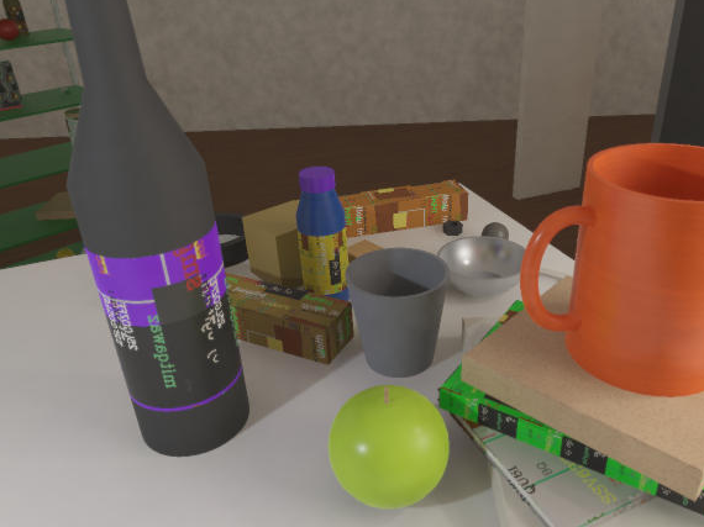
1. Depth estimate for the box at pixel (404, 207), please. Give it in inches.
Approx. 27.1 inches
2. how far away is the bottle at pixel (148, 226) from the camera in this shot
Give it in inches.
Approx. 13.2 inches
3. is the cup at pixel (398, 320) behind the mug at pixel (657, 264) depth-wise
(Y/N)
Y
